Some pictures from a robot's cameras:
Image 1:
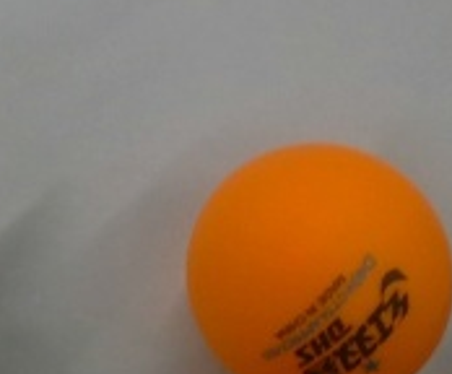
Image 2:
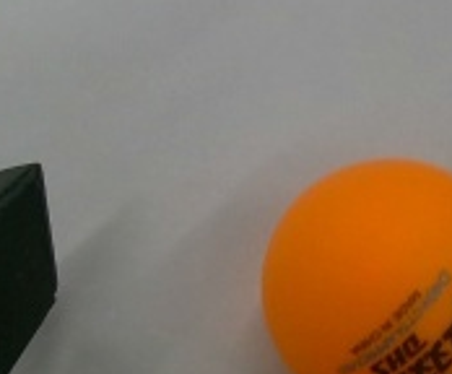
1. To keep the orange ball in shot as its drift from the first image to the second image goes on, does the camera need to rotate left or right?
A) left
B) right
B
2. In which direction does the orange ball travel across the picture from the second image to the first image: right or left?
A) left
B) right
A
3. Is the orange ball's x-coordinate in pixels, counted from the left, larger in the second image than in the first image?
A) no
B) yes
B
